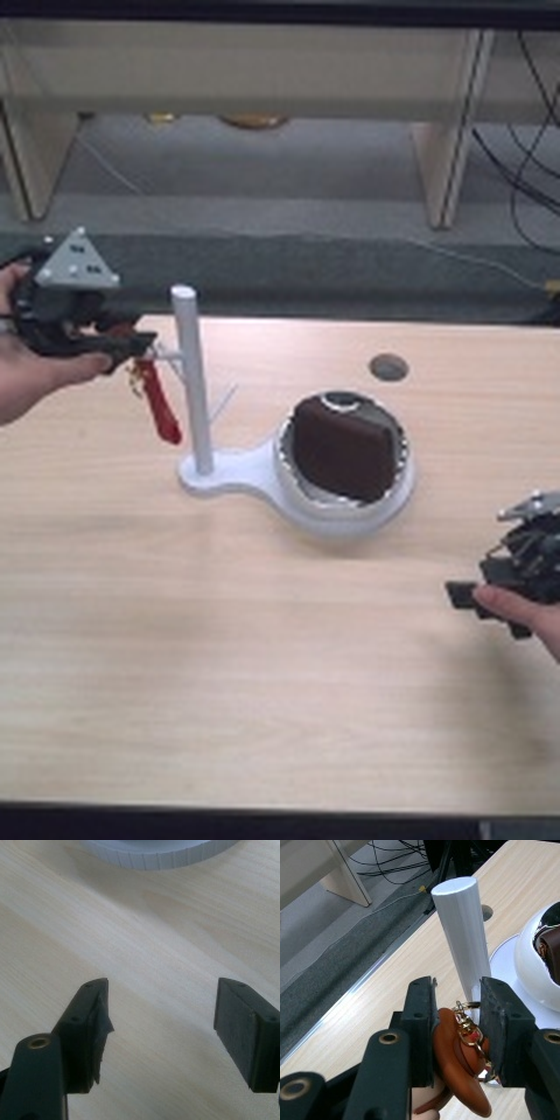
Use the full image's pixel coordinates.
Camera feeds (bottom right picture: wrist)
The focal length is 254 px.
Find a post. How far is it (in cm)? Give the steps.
Position in the image: (464, 939)
Opposite edges: (448, 944), (485, 933)
Span in pixels = √((485 - 448)² + (944 - 933)²) = 39 px
True span ≈ 1.9 cm
Distance from the camera = focal length · true span / span in pixels = 254 · 1.9 / 39 = 12.4 cm
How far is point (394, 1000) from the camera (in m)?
0.398
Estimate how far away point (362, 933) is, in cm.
158.6
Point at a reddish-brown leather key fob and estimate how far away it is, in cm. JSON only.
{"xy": [457, 1064], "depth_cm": 8.5}
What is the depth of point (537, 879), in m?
0.484
